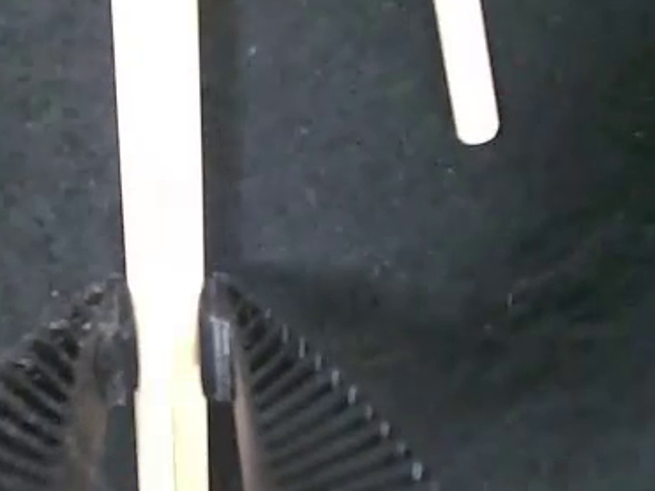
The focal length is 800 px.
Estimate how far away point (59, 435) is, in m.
0.10
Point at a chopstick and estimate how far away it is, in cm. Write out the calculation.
Location: (156, 50)
Opposite edges: (122, 208), (201, 204)
Size in pixels = √((201 − 122)² + (208 − 204)²) = 79 px
Actual size ≈ 1.3 cm
Distance = focal length × actual size / size in pixels = 800 × 1.3 / 79 = 13.2 cm
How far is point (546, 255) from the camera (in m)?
0.14
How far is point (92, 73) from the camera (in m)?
0.12
